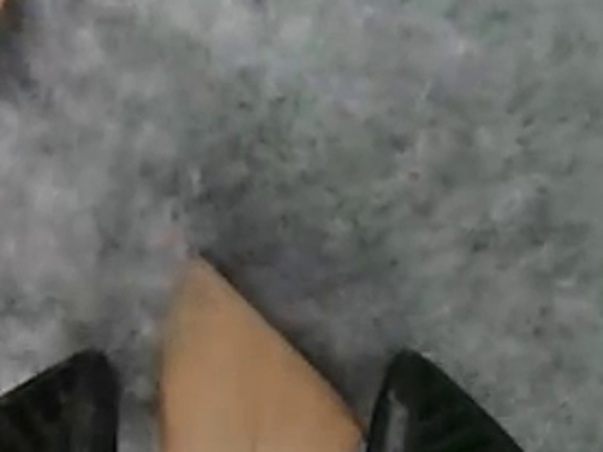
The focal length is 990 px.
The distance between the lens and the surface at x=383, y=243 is 121 millimetres.
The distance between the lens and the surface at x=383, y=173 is 117 millimetres.
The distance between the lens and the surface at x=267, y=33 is 109 millimetres.
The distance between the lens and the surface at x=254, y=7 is 107 millimetres.
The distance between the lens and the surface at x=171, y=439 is 125 millimetres.
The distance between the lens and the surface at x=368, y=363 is 128 millimetres.
